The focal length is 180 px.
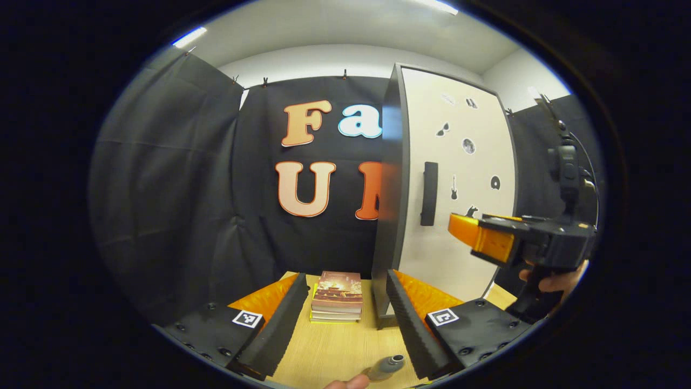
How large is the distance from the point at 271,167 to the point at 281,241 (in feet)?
1.56

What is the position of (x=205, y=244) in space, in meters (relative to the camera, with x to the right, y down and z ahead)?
(-0.685, 0.264, 0.620)

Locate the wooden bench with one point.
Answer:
[335,345]

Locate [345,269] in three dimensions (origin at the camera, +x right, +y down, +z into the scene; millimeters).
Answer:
(7, 446, 864)

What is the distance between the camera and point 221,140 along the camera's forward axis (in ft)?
2.38

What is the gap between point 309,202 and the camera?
86.8 cm

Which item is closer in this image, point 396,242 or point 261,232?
point 396,242

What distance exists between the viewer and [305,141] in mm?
873

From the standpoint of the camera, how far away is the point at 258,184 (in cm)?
88.6

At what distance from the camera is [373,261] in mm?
666

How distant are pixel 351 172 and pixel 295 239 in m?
0.50

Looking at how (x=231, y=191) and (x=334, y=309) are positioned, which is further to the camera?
(x=231, y=191)

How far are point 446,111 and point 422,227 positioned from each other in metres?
0.34

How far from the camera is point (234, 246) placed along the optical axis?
78.1 centimetres

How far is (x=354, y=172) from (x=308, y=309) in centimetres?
73.6

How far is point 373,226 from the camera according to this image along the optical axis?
0.83 metres

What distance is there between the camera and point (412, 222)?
1.169 feet

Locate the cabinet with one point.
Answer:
(390, 189)

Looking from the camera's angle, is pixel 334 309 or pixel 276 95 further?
pixel 276 95
